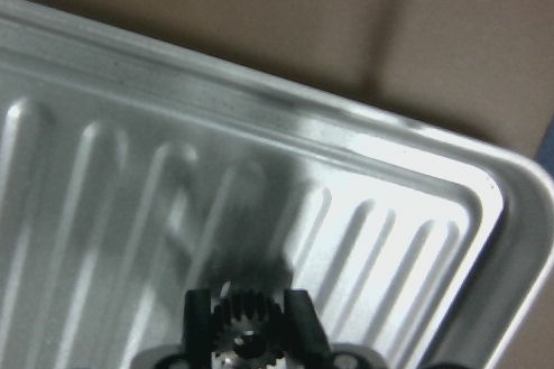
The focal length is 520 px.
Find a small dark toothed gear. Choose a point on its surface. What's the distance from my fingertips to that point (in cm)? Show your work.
Where the fingertips would meet: pixel (247, 323), depth ≈ 16.0 cm
Small dark toothed gear: pixel (247, 320), depth ≈ 13.5 cm
Ahead = object depth - fingertip depth = 13.5 - 16.0 = -2.5 cm
Right of the fingertips ≈ -0.2 cm
Down from the fingertips ≈ -1.0 cm
Straight-line distance = √(ahead² + right² + down²) = √((-2.5)² + (-0.2)² + (-1.0)²) = 2.7 cm
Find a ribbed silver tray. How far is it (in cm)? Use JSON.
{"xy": [57, 169], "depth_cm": 14.2}
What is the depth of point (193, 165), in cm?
14.2
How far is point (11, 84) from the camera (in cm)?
13.4
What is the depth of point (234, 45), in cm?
13.4
